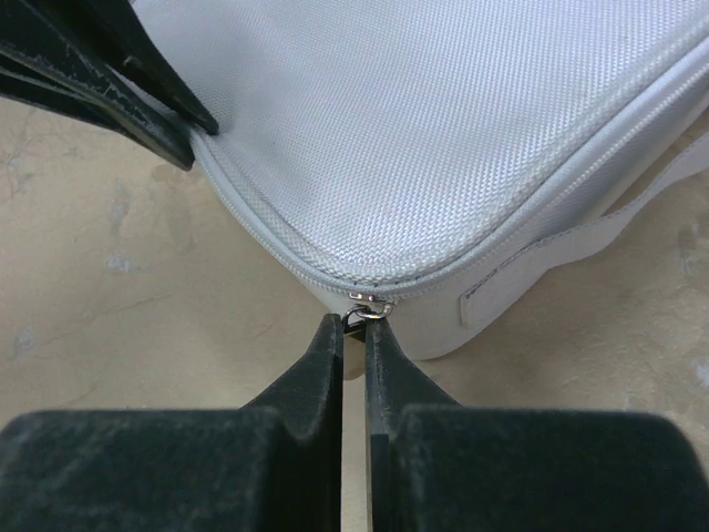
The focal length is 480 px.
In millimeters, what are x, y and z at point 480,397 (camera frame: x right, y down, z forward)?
(53, 55, 201)

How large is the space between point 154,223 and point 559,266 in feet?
0.734

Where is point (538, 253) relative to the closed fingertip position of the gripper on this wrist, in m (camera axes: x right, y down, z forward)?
(0.071, -0.023, 0.033)

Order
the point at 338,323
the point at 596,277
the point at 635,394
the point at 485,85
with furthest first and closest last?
the point at 596,277 → the point at 635,394 → the point at 485,85 → the point at 338,323

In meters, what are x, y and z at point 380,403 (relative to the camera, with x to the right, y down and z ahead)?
(0.004, 0.023, 0.080)

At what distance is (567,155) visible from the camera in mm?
134

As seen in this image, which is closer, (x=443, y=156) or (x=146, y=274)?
(x=443, y=156)

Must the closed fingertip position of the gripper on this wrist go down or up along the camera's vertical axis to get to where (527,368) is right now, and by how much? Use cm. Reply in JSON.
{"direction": "down", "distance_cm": 2.6}

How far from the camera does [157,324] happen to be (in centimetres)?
25.6

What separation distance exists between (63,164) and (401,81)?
268 mm

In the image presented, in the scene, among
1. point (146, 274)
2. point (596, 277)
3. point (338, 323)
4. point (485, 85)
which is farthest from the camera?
point (146, 274)

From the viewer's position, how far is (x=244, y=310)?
247 millimetres

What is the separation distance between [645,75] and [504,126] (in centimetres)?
4.1

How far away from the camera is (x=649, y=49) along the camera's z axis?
0.457ft

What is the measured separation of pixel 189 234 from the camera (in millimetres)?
276

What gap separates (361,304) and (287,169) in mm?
54

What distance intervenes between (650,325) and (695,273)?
0.031 meters

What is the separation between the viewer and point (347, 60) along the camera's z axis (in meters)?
0.176

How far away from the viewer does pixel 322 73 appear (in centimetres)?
17.7

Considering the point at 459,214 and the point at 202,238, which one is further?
the point at 202,238

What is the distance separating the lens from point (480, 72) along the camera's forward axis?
15.6 centimetres

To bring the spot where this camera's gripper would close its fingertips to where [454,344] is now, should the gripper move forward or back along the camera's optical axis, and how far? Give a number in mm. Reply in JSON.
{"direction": "forward", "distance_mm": 54}

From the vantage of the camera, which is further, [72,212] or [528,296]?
[72,212]

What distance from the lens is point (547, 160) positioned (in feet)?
0.439

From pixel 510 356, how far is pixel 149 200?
226mm

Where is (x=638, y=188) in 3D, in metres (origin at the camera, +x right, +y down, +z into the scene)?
(0.129, -0.035, 0.217)

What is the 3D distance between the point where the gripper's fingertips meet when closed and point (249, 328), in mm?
107
